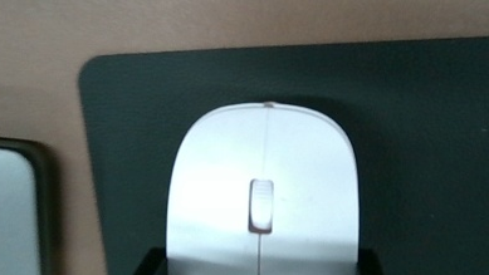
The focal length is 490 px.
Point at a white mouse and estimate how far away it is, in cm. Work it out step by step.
Location: (260, 244)
Edge pixels: (167, 252), (357, 252)
Apparent size = 357 - 167 = 190 px
True size ≈ 5.8 cm
Depth = focal length × true size / apparent size = 490 × 5.8 / 190 = 15.0 cm
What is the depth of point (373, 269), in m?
0.145
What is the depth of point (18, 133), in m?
0.183
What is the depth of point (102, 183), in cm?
18.4
